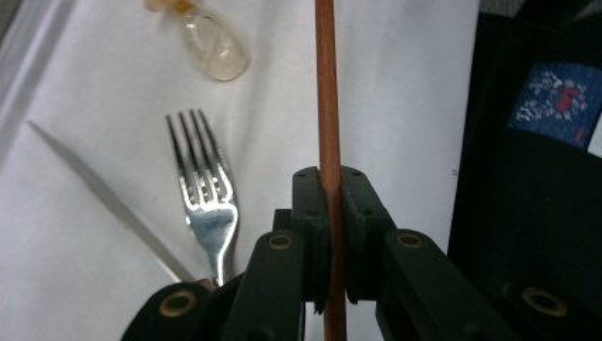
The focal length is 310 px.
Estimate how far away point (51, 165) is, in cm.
14.5
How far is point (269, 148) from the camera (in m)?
0.154
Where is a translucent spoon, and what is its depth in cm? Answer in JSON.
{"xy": [213, 43], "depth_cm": 16.4}
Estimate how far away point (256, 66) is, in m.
0.163
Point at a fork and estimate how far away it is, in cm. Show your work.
Pixel: (203, 174)
Edge pixels: (185, 201), (232, 192)
Size in the image = sqrt((232 - 185)^2 + (201 - 192)^2) = 48 px
Real size ≈ 2.3 cm
Distance from the camera = focal length * real size / size in the image = 310 * 2.3 / 48 = 14.9 cm
